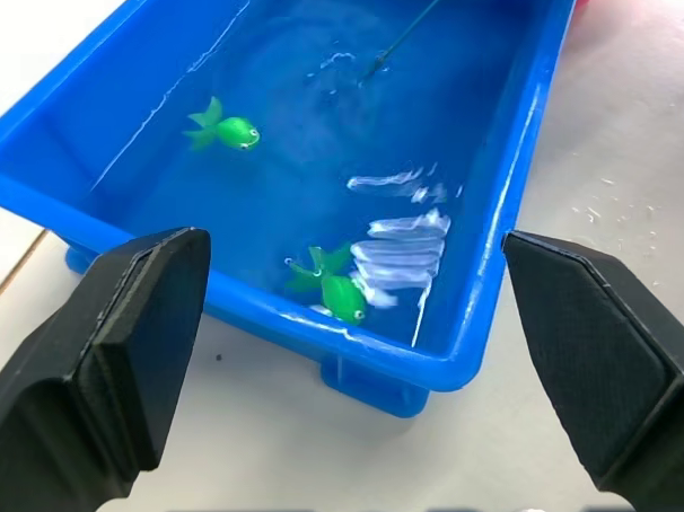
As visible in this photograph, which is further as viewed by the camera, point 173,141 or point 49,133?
point 173,141

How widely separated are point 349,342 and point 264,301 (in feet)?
0.096

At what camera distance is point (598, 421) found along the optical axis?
6.9cm

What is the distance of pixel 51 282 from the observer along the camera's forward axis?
0.215 meters

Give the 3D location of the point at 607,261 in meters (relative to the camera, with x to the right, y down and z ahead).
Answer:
(0.045, 0.001, 0.074)

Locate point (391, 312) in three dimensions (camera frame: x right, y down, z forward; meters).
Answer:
(0.021, 0.025, 0.194)

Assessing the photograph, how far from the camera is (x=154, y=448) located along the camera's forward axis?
6.8 centimetres

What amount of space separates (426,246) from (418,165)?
49 millimetres

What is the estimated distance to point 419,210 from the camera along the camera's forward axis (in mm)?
215

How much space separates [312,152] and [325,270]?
0.070 metres

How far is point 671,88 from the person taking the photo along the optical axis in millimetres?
303

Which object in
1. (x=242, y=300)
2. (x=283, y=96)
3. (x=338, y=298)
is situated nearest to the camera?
(x=242, y=300)

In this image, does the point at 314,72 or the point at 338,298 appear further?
the point at 314,72

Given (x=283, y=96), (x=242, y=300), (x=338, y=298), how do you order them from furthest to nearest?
(x=283, y=96)
(x=338, y=298)
(x=242, y=300)

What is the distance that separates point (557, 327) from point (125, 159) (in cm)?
21.3

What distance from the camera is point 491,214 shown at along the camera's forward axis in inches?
6.12

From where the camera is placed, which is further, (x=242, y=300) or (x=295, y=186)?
(x=295, y=186)

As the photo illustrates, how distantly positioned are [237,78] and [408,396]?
0.197 m

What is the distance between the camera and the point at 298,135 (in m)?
0.238

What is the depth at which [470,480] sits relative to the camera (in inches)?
7.14

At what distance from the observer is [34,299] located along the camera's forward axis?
21.3 cm

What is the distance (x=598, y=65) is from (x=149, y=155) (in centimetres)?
30.7

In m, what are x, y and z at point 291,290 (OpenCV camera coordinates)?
(-0.023, 0.015, 0.197)
